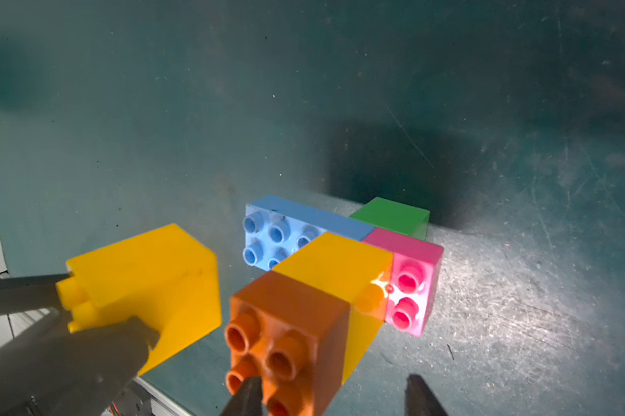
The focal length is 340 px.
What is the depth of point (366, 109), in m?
0.19
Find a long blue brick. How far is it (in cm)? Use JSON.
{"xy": [283, 224], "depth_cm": 16.4}
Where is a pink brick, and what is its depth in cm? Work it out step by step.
Position in the image: (417, 257)
Edges: (387, 308), (408, 236)
Span in pixels = √((408 − 387)² + (308 − 236)²) = 75 px
True span ≈ 3.0 cm
Depth = focal length × true span / span in pixels = 340 × 3.0 / 75 = 13.6 cm
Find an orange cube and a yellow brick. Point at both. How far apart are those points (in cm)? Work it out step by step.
Orange cube: pixel (286, 331), depth ≈ 9.3 cm
Yellow brick: pixel (149, 276), depth ≈ 11.0 cm
Gap across the image ≈ 4.8 cm
Depth gap = 11.0 − 9.3 = 1.7 cm
Distance = √(gap across the image² + depth gap²) = √(4.8² + 1.7²) = 5.1 cm
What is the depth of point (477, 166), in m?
0.17
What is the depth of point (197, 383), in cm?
34.6
